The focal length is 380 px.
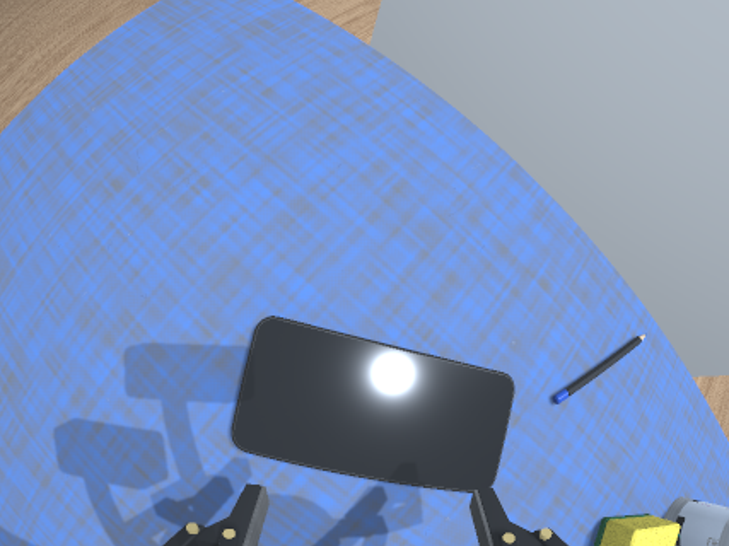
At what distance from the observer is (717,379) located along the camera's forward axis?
1.17 metres

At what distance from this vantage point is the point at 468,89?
0.62 meters

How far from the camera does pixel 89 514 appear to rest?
0.16 m

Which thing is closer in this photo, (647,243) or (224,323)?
(224,323)

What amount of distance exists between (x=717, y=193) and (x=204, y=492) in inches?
26.75

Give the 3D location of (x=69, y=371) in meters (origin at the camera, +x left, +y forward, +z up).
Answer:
(0.183, 0.181, -0.053)

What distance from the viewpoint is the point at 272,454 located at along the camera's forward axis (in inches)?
7.21

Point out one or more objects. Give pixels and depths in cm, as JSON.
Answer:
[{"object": "bottle", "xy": [721, 533], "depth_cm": 15.1}, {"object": "pencil", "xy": [596, 371], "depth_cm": 22.9}, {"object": "phone", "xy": [371, 408], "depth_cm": 19.8}]

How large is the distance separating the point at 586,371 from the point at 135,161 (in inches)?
13.57

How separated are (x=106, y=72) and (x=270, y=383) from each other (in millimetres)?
282

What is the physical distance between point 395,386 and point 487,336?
6.9cm

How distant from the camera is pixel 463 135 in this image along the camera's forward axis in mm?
265

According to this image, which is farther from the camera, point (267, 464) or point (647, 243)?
point (647, 243)

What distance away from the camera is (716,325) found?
1.663ft

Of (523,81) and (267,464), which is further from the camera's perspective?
(523,81)

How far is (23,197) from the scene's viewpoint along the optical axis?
0.662 ft

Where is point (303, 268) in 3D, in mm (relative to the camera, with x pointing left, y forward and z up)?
(36, 220, 3)

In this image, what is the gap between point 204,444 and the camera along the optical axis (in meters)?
0.19
